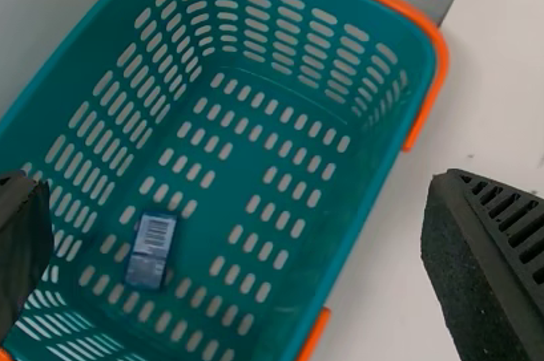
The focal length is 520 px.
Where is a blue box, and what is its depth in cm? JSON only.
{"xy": [150, 248], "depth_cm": 51.1}
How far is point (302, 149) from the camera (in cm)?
58.1
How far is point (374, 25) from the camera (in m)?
0.456
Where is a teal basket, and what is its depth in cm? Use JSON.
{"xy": [346, 228], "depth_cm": 35.0}
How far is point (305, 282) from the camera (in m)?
0.385
